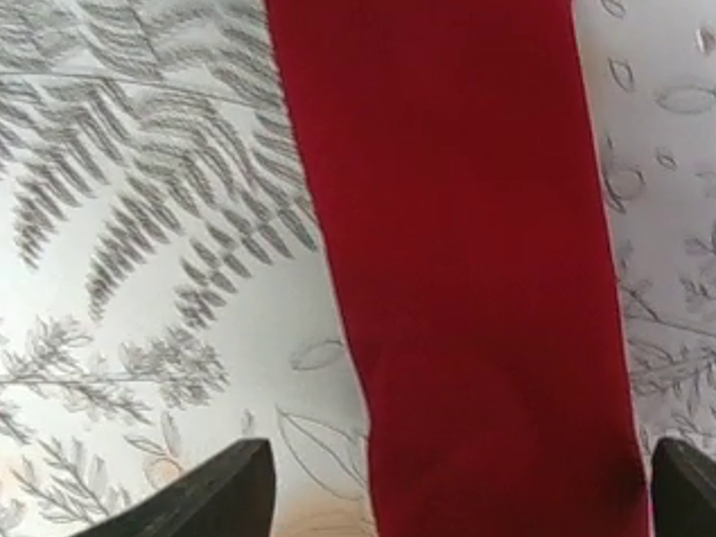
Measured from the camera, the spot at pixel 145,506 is 113 millimeters away.
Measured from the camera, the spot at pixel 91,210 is 197 millimeters away.
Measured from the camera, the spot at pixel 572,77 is 143 millimeters away.
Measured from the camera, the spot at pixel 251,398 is 198 millimeters away.
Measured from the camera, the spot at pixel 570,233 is 145 millimeters away.
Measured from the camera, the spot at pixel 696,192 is 162 millimeters away.
